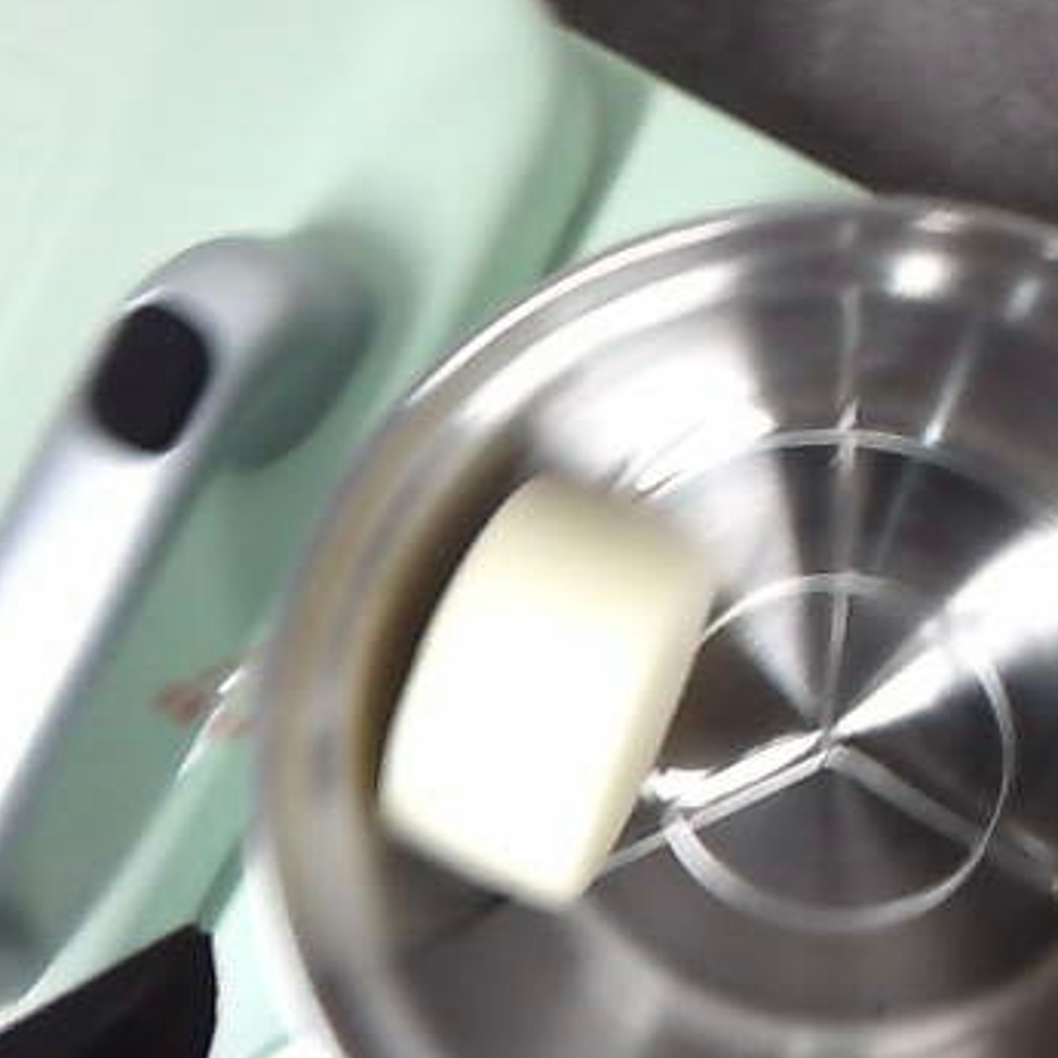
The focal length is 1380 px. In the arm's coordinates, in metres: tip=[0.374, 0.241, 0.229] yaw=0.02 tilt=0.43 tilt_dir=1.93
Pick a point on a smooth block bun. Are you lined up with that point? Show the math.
Smooth block bun: pixel (541, 691)
Spot straight below the gripper: (775, 840)
Gap right in the image ≈ -0.030 m
Gap up in the image ≈ 0.025 m
Image right, in the arm's axes = (cos(yaw), sin(yaw)) = (cos(0.02), sin(0.02)) = (1.000, 0.020)
Image up, in the arm's axes = (-sin(yaw), cos(yaw)) = (-0.020, 1.000)
Move = gap right × image right + gap up × image up = -0.030 × (1.000, 0.020) + 0.025 × (-0.020, 1.000) = (-0.030, 0.024) m
Goal = tip + move = (0.374, 0.241) + (-0.030, 0.024) = (0.344, 0.265) m
Length of the move = √((-0.030)² + 0.024²) = 0.038 m
Lined up (within 0.02 m)? 0.038 ≥ 0.02, so no
